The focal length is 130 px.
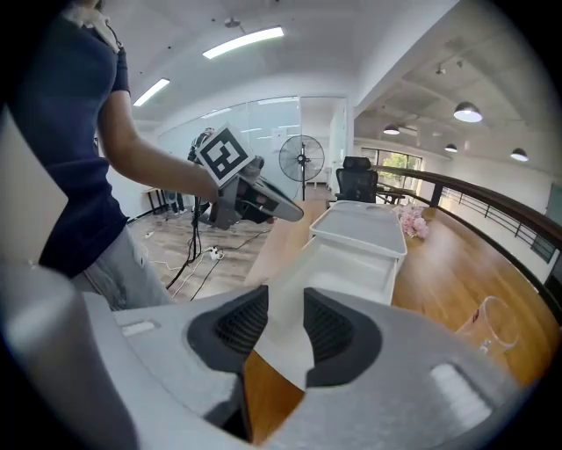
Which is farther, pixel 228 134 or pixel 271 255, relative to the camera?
pixel 271 255

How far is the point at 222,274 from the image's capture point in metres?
1.218

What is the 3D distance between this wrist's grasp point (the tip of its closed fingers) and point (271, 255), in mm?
233

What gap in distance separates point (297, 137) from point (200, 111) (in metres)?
2.763

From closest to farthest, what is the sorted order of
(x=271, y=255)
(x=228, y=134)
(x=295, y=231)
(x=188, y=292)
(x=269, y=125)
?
(x=228, y=134)
(x=271, y=255)
(x=295, y=231)
(x=188, y=292)
(x=269, y=125)

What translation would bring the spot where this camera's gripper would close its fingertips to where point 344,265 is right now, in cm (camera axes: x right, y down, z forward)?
(13.1, 3.6, 14.1)

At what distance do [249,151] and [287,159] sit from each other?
279.4 cm

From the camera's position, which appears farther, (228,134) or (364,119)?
(364,119)

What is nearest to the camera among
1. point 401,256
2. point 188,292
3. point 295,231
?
point 401,256

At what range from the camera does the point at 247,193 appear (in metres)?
0.200

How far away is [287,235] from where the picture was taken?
0.424 m

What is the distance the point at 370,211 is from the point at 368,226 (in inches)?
3.93

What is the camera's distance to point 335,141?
9.549ft

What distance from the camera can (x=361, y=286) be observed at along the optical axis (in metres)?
0.213

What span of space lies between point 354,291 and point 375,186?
157.6cm

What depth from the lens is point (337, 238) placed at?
247 mm

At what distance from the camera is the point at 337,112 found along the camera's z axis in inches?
94.04

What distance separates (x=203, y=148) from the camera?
0.148 metres

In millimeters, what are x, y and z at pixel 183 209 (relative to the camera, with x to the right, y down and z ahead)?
(-2503, -311, 2835)

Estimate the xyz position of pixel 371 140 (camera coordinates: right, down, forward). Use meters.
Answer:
(3.181, -2.965, 3.801)

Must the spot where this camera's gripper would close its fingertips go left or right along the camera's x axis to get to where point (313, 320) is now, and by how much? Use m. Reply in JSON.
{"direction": "right", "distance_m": 0.029}

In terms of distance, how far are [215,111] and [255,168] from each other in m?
3.915

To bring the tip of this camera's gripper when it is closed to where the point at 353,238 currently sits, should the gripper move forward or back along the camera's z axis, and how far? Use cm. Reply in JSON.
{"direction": "forward", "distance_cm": 13.2}

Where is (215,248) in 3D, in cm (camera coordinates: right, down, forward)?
(-87.5, 33.6, 156.1)

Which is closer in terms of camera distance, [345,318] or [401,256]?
[345,318]

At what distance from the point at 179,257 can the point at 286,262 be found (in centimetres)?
177.3

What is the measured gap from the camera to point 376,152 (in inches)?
157.77
